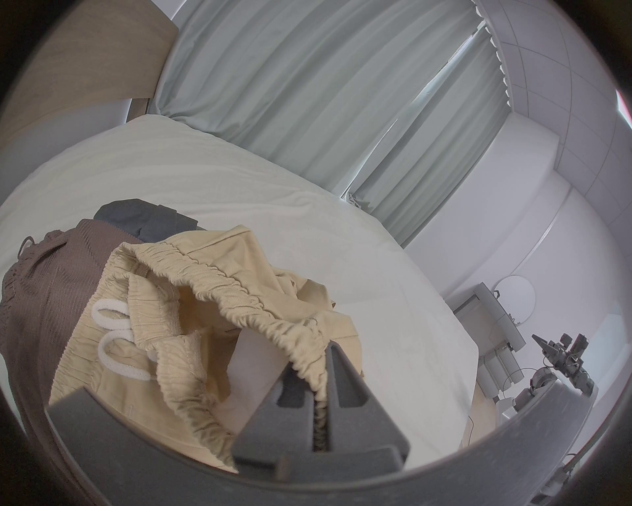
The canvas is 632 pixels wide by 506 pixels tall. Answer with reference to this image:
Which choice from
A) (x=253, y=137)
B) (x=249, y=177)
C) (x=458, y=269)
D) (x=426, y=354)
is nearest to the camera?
(x=426, y=354)

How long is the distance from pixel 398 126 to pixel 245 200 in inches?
50.90

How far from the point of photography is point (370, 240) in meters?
0.86

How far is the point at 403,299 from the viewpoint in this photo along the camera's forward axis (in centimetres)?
56.1

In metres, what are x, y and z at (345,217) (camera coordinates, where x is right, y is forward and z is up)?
(0.162, 0.917, 0.194)

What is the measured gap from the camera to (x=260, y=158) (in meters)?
0.91

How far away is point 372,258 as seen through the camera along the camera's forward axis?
26.80 inches

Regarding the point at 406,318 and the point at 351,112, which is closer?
the point at 406,318

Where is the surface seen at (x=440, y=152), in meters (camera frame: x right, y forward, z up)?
(1.226, 1.290, 0.990)

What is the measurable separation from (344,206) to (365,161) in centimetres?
42.7

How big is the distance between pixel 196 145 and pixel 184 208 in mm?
466

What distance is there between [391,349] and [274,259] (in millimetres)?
324

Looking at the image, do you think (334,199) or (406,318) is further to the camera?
(334,199)

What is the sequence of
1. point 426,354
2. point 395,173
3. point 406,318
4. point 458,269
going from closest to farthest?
point 426,354
point 406,318
point 395,173
point 458,269

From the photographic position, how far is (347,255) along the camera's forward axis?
55.3cm

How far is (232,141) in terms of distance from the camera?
2.681 ft

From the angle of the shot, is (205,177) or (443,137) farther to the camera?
(443,137)

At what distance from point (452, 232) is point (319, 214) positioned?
6.436ft

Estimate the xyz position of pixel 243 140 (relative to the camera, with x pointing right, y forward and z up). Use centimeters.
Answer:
(-42.7, 84.8, 66.8)

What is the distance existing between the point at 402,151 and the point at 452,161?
811 mm

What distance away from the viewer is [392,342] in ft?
1.16

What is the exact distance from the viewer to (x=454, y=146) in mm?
1249

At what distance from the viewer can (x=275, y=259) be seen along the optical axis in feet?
1.09
